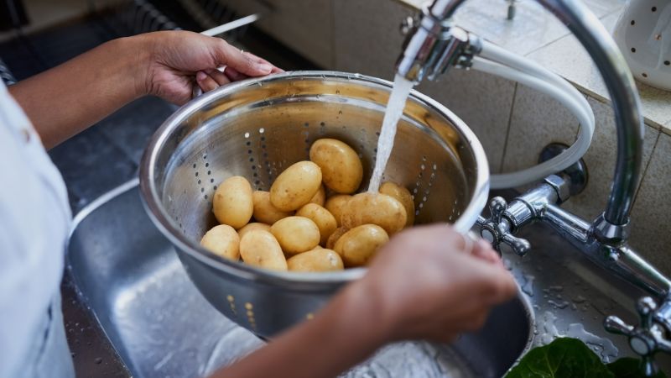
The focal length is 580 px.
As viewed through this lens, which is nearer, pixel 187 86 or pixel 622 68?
pixel 622 68

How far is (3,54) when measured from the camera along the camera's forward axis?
50.3 inches

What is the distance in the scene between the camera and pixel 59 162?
103cm

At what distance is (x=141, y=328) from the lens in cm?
85

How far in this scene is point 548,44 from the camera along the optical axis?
2.69 feet

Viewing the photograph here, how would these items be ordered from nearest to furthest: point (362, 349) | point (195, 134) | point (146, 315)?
1. point (362, 349)
2. point (195, 134)
3. point (146, 315)

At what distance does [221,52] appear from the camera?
68cm

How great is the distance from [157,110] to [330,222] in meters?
0.64

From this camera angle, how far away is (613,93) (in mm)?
475

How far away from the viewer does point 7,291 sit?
0.35 metres

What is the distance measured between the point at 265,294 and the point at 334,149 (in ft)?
0.78

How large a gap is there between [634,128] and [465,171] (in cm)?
14

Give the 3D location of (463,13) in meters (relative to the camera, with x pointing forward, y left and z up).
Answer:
(0.89, -0.20, 0.27)

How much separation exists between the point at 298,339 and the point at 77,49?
1.14 meters

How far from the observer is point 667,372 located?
68 cm

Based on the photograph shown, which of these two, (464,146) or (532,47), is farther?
(532,47)

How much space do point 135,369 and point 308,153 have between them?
1.29 ft

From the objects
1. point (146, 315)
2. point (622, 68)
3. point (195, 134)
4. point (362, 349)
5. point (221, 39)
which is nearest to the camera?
point (362, 349)

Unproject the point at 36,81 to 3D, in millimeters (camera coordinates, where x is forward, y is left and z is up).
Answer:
(690, 355, 128)

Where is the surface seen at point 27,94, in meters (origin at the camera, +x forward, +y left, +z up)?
(0.68, 0.36, 0.11)

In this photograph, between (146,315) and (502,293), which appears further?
(146,315)

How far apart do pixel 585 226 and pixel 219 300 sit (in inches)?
15.3

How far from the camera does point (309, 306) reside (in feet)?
1.47
